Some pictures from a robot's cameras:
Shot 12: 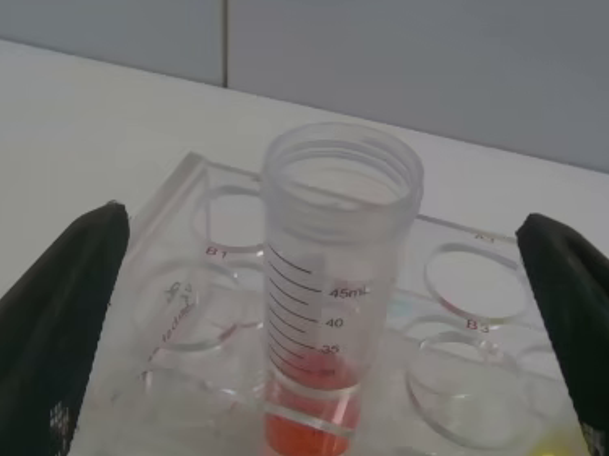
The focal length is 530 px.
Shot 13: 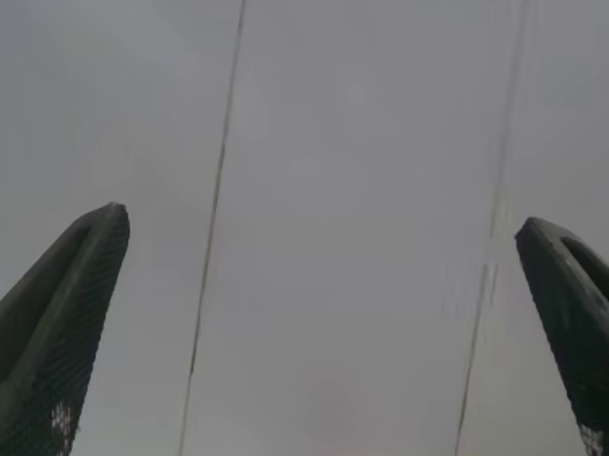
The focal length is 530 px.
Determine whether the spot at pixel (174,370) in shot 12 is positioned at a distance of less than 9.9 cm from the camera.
No

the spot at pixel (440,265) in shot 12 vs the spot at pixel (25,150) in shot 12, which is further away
The spot at pixel (25,150) in shot 12 is further away.

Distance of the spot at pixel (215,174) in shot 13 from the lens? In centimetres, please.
Maybe 74 cm.

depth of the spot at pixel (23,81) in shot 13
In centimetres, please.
It's roughly 73 cm from the lens.

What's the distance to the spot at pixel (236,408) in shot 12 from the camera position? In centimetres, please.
That's 19 cm.

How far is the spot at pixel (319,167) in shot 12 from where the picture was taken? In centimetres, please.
I'd estimate 31 cm.

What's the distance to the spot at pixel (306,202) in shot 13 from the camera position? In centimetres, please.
Close to 75 cm.

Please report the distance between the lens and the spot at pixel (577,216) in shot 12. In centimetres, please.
30 cm, roughly.

